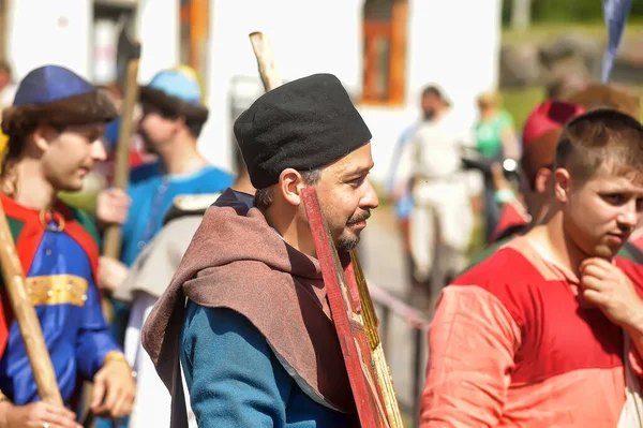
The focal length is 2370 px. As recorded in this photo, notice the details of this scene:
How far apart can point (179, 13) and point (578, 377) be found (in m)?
30.3

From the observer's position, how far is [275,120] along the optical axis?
535cm

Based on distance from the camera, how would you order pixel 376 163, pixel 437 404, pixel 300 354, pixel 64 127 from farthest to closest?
1. pixel 376 163
2. pixel 64 127
3. pixel 437 404
4. pixel 300 354

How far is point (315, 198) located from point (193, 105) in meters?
6.68

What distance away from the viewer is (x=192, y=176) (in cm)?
1108

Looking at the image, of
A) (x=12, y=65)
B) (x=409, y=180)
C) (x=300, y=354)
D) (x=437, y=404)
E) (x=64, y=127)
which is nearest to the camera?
(x=300, y=354)

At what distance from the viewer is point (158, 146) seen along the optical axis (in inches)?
452

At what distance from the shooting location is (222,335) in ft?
16.8

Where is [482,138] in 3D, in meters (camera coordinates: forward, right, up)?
(25.81, 1.76, 0.82)

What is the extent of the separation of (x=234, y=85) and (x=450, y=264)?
1149 cm

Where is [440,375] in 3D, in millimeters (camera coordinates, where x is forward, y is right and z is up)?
(6359, 321, -434)

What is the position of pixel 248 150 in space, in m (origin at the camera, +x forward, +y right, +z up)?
(5.47, -0.17, 0.15)

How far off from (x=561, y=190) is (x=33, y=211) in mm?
2169

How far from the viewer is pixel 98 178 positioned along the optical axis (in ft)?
81.4

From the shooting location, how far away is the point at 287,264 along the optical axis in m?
5.36

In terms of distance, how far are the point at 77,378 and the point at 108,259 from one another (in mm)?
1718

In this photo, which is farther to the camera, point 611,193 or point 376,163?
point 376,163

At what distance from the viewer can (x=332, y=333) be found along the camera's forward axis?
5430 mm

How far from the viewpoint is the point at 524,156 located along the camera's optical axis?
9.38m

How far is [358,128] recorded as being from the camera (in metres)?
5.51

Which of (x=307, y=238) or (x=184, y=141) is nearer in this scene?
(x=307, y=238)

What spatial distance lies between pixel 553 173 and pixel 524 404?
2.74ft

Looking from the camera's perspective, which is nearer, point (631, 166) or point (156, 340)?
point (156, 340)
